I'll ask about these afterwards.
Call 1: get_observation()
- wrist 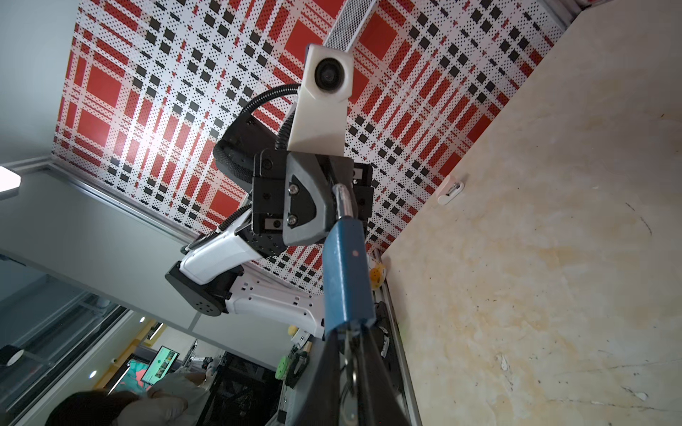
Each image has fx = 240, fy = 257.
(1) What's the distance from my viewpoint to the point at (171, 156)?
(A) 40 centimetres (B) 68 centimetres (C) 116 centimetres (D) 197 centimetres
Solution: B
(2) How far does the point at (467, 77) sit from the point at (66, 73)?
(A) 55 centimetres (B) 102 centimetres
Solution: B
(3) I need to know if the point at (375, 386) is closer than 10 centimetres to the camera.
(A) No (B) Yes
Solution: B
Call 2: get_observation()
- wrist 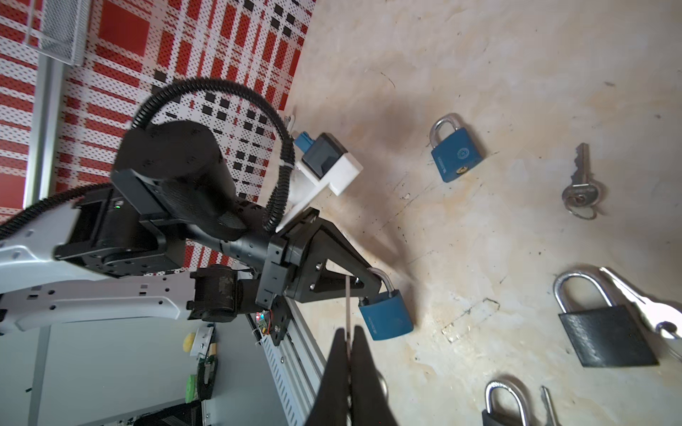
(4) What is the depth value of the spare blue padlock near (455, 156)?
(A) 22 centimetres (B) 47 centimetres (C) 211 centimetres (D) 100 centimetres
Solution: A
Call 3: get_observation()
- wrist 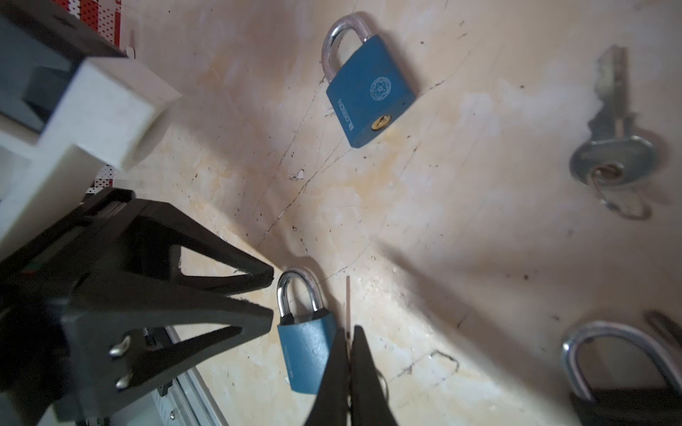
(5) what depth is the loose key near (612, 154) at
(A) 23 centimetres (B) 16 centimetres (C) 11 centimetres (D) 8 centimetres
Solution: D
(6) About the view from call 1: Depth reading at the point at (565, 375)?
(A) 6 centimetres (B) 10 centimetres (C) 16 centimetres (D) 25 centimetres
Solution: D
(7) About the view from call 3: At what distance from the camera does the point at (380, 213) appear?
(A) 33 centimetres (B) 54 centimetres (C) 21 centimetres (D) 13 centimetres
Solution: D
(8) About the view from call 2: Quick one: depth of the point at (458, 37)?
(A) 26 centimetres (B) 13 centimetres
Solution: A
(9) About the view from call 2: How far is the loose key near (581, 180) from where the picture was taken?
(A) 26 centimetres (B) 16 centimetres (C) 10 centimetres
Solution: B
